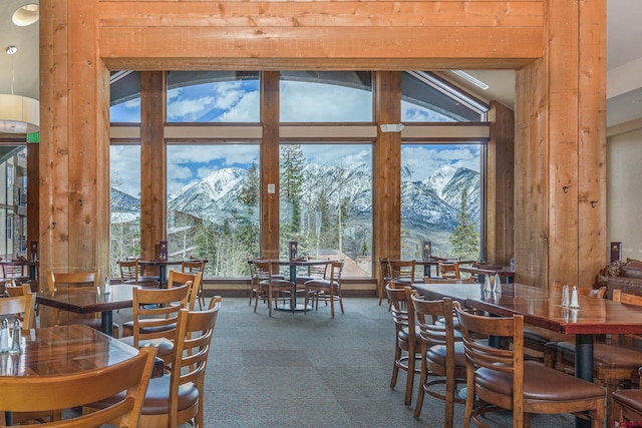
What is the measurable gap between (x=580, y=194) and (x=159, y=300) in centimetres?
370

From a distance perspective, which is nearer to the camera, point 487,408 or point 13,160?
point 487,408

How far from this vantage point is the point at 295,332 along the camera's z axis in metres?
5.77

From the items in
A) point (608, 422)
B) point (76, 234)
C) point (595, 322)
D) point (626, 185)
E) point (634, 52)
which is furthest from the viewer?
point (626, 185)

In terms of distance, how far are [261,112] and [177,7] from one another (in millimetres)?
4886

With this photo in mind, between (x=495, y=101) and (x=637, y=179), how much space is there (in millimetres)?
2910

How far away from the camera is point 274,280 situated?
24.0 feet

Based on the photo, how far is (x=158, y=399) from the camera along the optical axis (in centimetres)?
215

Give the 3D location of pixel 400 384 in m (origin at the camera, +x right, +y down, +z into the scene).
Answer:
(0.68, 1.45, 3.83)

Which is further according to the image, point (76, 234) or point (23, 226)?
point (23, 226)

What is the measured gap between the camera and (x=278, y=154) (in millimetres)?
8977

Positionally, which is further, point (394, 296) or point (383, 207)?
point (383, 207)

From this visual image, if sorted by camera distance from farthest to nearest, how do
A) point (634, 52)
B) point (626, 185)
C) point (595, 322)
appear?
1. point (626, 185)
2. point (634, 52)
3. point (595, 322)

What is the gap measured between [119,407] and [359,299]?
7472 millimetres

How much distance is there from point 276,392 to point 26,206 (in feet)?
26.0

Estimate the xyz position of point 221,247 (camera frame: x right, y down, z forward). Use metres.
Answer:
(-2.03, 0.67, 9.15)

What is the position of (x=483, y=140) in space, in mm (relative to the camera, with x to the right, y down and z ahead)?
(3334, -1507, 9273)

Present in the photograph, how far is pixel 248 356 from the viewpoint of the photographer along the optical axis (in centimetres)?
465

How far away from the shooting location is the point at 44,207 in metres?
4.08

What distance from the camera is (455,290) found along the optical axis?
3.58 meters

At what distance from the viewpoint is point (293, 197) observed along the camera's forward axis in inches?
361

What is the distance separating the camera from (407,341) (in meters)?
3.47

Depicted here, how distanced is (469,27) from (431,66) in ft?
1.55
